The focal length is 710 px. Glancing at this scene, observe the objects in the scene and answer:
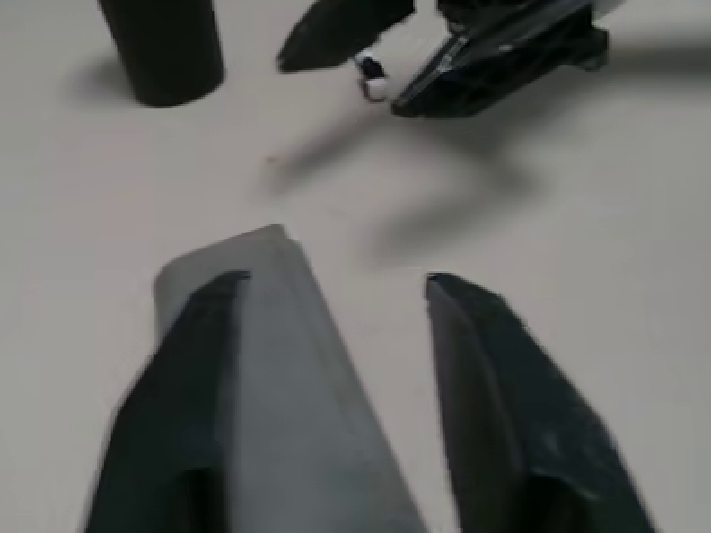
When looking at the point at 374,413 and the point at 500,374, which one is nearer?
the point at 500,374

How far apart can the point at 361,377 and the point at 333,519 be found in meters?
0.07

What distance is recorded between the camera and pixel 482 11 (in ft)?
0.95

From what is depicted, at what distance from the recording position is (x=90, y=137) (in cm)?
39.7

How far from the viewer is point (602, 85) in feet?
1.22

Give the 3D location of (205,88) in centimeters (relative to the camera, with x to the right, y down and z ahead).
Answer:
(-9.1, -10.8, 41.5)

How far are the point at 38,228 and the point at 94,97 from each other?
0.458ft

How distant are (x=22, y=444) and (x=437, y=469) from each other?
140 millimetres

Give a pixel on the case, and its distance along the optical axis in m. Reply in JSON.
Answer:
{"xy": [272, 375], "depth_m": 0.222}

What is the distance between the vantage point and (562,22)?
0.26 meters

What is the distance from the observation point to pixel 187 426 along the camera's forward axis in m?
0.08

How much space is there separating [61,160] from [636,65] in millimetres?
316

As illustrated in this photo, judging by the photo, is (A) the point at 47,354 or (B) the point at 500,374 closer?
(B) the point at 500,374

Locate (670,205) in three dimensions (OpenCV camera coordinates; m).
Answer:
(0.124, -0.025, 0.295)

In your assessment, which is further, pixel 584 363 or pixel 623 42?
pixel 623 42

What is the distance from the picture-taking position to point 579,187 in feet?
1.02

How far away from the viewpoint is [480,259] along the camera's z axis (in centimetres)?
28.3

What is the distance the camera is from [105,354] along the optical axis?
0.26m
